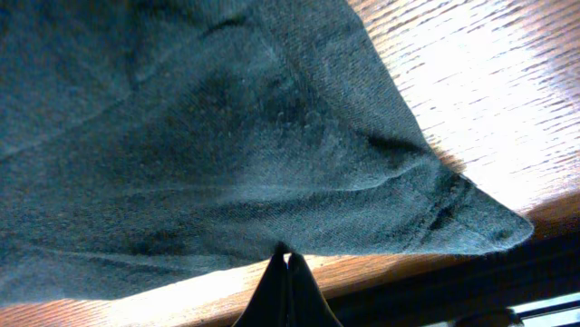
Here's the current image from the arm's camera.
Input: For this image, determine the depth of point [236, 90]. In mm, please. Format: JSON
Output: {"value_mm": 61}
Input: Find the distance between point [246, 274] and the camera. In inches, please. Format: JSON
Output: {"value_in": 4.6}
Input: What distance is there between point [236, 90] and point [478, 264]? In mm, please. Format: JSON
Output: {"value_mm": 114}
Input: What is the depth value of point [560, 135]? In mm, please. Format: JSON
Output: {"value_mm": 79}
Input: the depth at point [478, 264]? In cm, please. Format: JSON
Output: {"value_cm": 11.4}
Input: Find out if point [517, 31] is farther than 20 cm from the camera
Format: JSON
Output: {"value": false}
